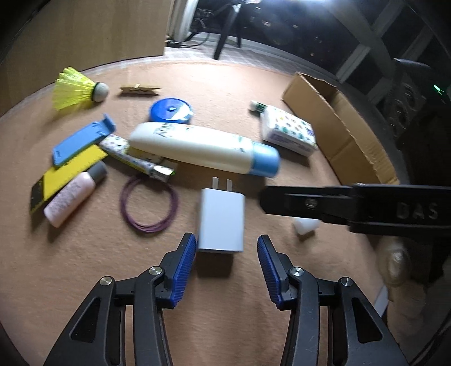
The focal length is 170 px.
Can you see whether the blue round lid at (168,109) or the white charger at (221,226) is farther from the camera? the blue round lid
Would the white charger at (221,226) go between two walls 0.9 inches apart? no
the depth at the blue cap at (267,159)? Round it. Don't use digits. six inches
